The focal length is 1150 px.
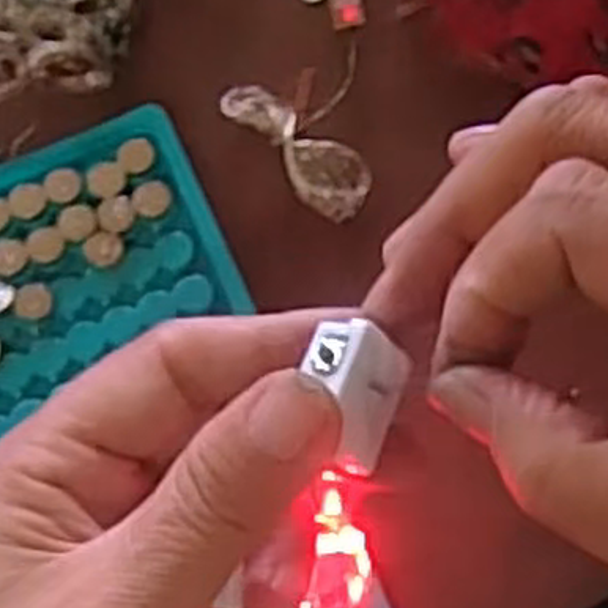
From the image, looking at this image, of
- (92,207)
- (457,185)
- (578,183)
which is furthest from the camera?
(92,207)

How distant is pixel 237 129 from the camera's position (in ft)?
1.204

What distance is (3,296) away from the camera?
34.8 centimetres

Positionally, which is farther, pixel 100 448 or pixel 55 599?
pixel 100 448

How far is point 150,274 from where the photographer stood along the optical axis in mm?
354

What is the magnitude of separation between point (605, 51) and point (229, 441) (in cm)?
21.3

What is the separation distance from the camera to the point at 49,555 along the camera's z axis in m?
0.224

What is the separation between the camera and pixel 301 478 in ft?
0.707

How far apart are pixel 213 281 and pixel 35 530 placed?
0.134 meters

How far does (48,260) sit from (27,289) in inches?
0.41

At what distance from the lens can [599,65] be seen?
1.194 feet

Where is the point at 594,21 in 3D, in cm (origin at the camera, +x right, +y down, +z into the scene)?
(9.4, -9.1, 37.0)

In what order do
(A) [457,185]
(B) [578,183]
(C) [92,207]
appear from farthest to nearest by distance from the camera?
(C) [92,207]
(A) [457,185]
(B) [578,183]

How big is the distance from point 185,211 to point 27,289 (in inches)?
2.07

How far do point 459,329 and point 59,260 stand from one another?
170 millimetres

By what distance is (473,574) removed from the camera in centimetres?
32.6

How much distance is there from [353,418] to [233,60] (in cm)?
19.0

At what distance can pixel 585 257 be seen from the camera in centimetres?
19.6

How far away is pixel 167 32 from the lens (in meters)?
0.382

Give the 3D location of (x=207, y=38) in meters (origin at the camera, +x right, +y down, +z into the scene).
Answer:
(-0.032, -0.087, 0.382)

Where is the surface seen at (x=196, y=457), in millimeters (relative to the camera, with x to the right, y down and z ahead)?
(-20, 29, 219)

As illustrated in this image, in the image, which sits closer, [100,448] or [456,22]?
[100,448]

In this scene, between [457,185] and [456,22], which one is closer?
[457,185]
